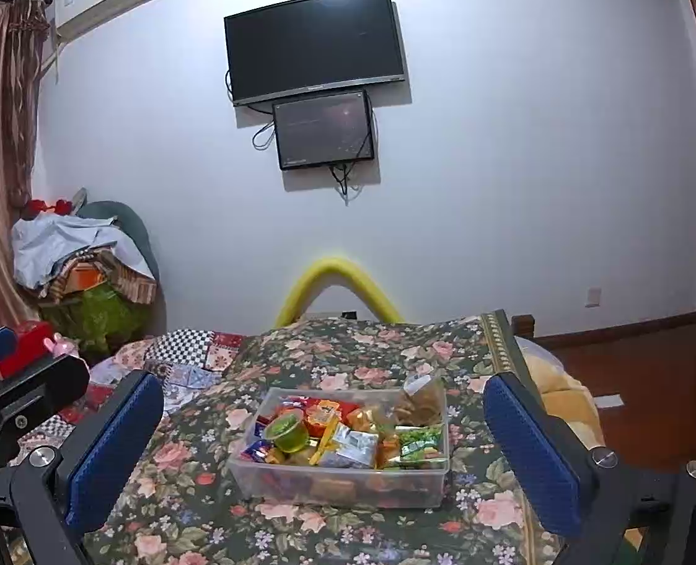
The surface at (635, 385) lies at roughly 1.33 metres from the camera.
Relative to the camera, the surface at (108, 179) sits at a depth of 1.70 metres.
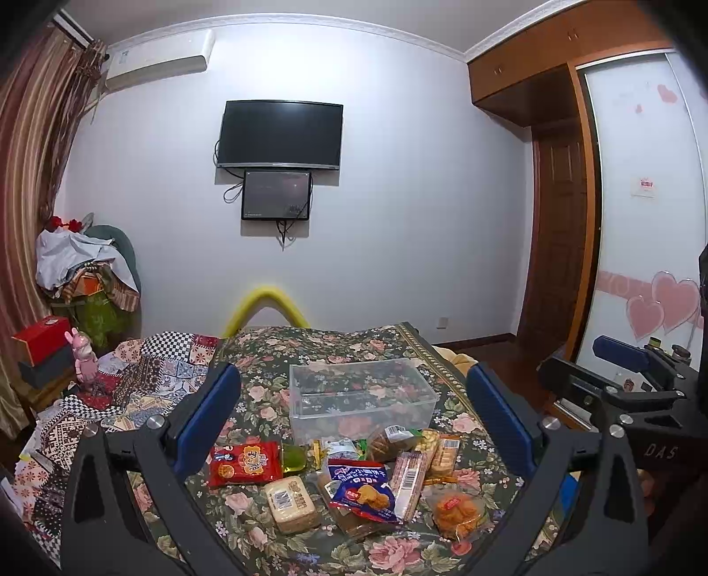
The surface at (416, 378) lies at roughly 0.52 metres from the camera.
Relative to the camera, the surface at (288, 128) sits at a depth of 1.38 metres.
